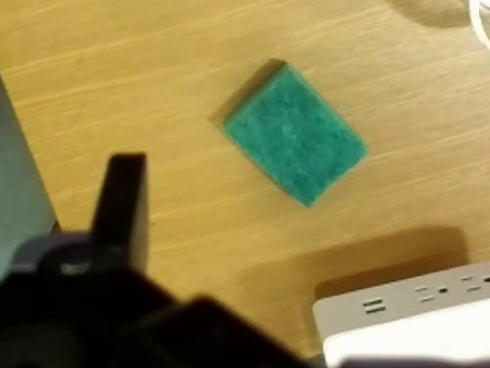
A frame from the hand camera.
For the teal-green scouring sponge to end up at the white power outlet box at (434, 314), does it shift right or left? Right
Tell me whether the white power outlet box at (434, 314) needs to go down or up in the image to reach the teal-green scouring sponge. Up
In the robot's view, is the teal-green scouring sponge narrower than 4 cm? True or false? False
